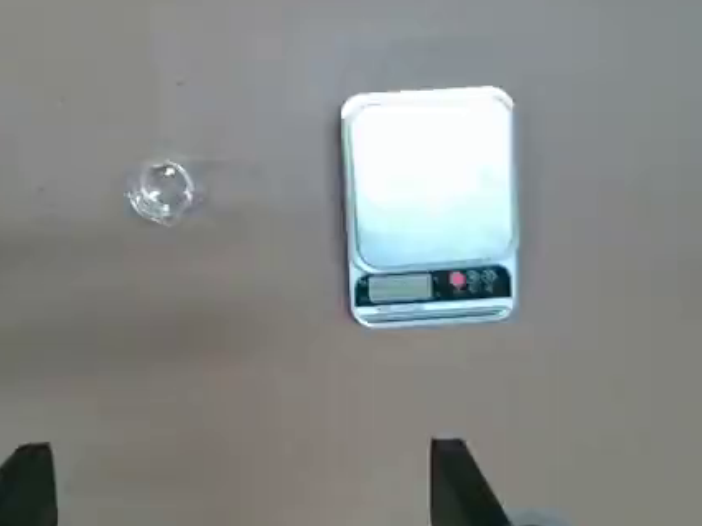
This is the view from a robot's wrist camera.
> Which side edge, left or right, would the measuring cup leave the frame through if it took the shortest horizontal path out?
left
> Would turning the camera right reduce the error in centring the measuring cup?
no
